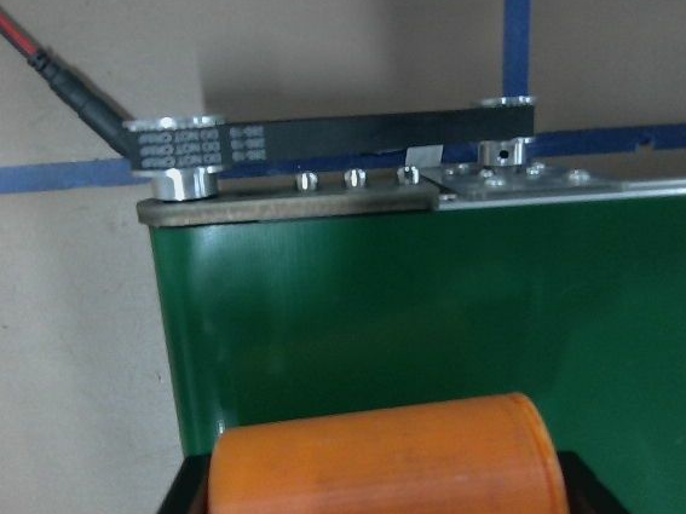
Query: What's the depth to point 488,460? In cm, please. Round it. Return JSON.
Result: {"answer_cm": 13}
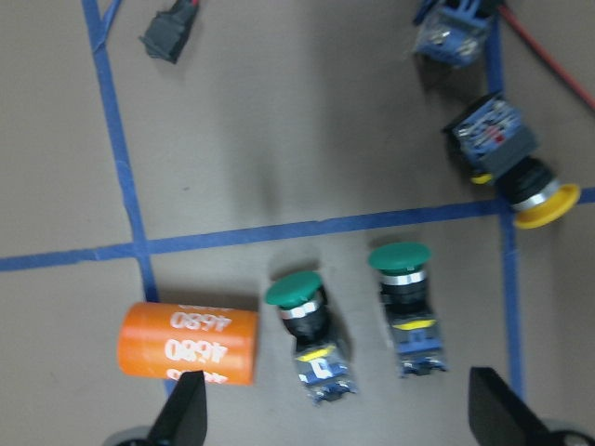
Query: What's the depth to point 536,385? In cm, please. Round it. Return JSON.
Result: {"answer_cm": 30}
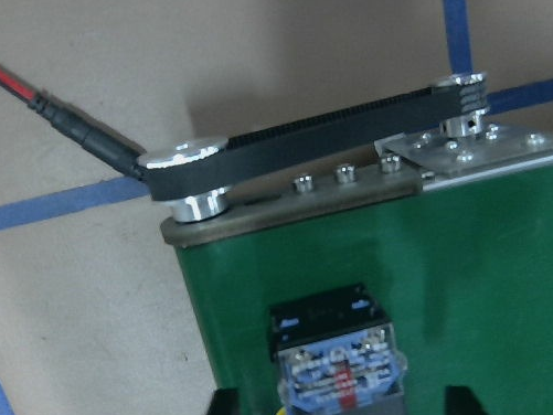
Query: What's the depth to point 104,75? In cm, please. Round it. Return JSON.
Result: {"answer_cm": 21}
